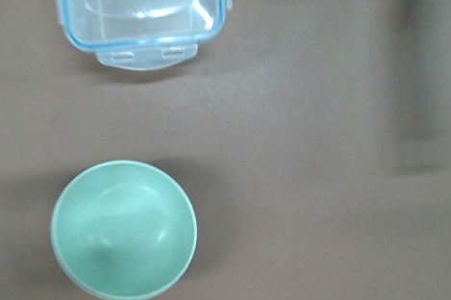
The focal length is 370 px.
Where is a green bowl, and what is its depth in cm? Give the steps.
Location: (123, 218)
Edges: (51, 231), (196, 231)
Apparent size = 196 - 51 = 145 px
True size: about 14.1 cm
Distance from the camera = focal length * true size / apparent size = 370 * 14.1 / 145 = 36.0 cm
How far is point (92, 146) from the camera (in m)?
0.38
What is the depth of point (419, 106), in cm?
37.5
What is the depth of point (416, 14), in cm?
36.1
